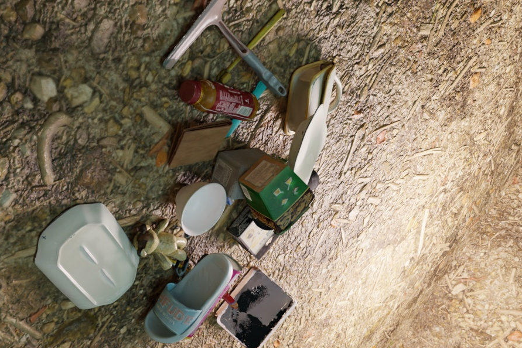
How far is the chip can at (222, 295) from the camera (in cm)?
124.6
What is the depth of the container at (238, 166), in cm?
112.9
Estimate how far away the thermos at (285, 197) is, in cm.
125.4
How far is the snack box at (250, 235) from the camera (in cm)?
130.0
